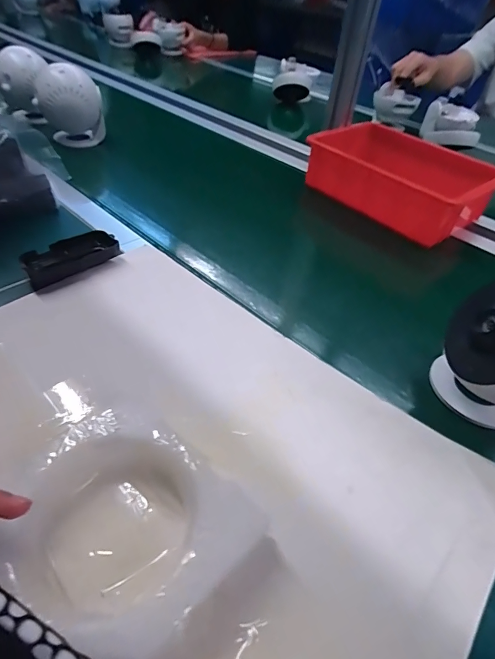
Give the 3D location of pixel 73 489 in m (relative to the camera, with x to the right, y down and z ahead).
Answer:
(-0.125, 0.115, 0.267)

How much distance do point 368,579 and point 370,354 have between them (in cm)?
97.5

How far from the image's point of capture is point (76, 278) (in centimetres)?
45.3

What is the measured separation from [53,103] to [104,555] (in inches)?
31.36

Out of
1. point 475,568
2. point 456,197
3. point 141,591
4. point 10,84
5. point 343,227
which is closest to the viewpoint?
point 141,591

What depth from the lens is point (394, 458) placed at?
31.7 centimetres

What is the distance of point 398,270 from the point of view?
1057mm

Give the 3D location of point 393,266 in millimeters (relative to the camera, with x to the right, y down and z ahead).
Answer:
(415, -180, 1053)

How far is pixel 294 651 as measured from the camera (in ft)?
0.741

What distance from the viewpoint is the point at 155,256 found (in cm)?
50.0

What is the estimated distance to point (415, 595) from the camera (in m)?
0.254

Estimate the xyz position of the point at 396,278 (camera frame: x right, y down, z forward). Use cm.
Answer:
(42.9, -14.7, 106.9)

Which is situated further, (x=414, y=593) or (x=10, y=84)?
(x=10, y=84)

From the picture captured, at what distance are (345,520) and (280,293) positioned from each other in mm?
898

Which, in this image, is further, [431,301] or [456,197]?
[431,301]

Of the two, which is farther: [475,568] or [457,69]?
[457,69]

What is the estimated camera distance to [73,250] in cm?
45.5

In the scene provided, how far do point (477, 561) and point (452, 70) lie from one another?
53.21 inches

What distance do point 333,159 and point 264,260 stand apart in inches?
18.47

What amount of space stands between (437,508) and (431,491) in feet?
0.040

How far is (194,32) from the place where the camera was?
54.86 inches

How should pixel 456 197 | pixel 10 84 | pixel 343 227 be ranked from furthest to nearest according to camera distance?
pixel 343 227
pixel 10 84
pixel 456 197

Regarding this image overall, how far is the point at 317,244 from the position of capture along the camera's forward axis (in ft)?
3.360
